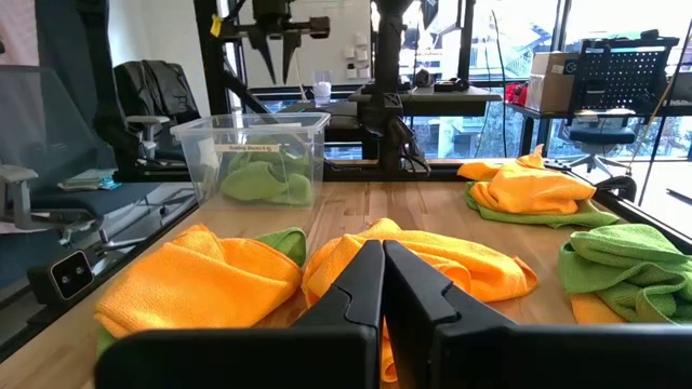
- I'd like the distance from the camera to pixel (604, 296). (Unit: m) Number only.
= 0.34
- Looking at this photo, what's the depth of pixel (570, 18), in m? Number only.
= 3.04
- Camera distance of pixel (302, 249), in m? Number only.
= 0.43
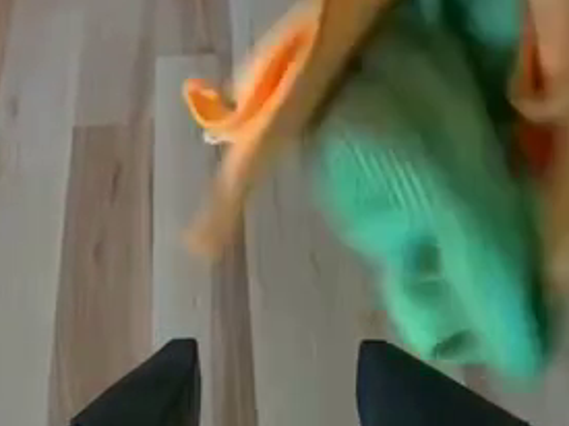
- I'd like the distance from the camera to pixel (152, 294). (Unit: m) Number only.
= 0.30
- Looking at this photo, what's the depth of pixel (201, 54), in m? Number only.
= 0.39
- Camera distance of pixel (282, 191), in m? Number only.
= 0.34
